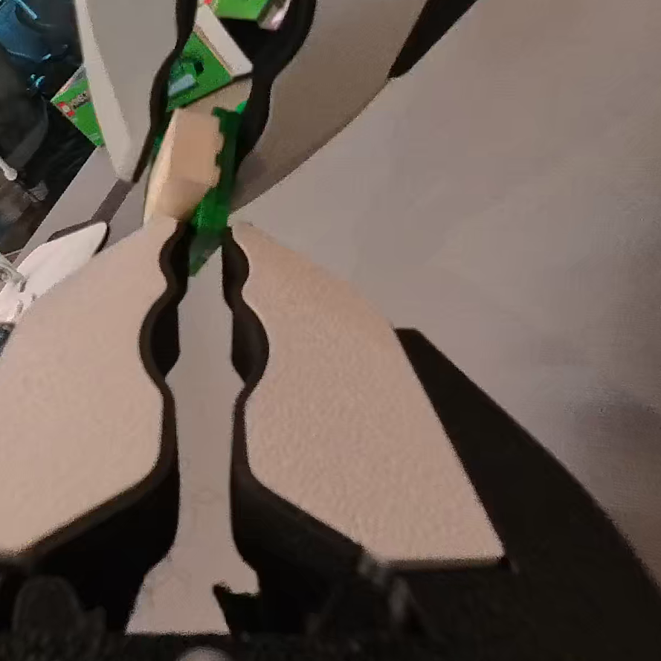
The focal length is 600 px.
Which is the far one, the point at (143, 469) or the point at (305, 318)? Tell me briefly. Farther: the point at (305, 318)
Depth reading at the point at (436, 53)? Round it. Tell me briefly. Maybe 32 centimetres.
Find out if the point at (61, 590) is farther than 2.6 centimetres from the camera Yes
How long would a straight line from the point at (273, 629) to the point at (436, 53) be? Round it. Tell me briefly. I get 28 centimetres.
